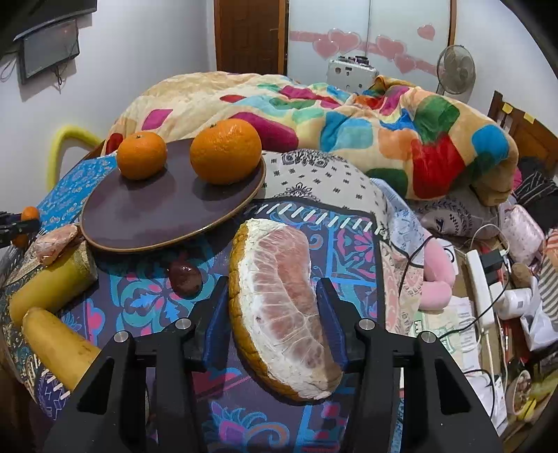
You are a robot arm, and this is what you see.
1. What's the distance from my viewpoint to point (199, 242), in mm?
Roughly 153mm.
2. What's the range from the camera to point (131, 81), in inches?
Roughly 41.6in.
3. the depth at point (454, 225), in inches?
Its depth is about 14.9in.
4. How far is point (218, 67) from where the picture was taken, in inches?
Point (218, 67) sits about 80.2in away.
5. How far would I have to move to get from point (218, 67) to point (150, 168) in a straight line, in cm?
roughly 274.3cm
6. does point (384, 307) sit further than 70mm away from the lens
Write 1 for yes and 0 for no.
1
